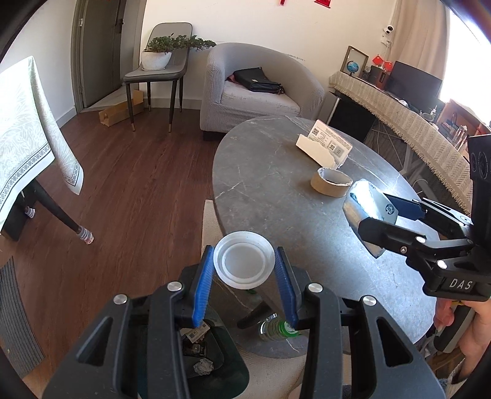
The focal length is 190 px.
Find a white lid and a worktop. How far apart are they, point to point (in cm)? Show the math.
White lid: at (245, 259), depth ≈ 12.2 cm
Worktop: at (276, 190), depth ≈ 21.3 cm
Offset across the image ≈ 6.4 cm
Depth offset = 21.3 - 12.2 = 9.1 cm
Total distance = sqrt(offset across the image^2 + depth offset^2) = sqrt(6.4^2 + 9.1^2) = 11.1 cm
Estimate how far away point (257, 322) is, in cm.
31.7
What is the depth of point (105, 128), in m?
1.131
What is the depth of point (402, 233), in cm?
9.0
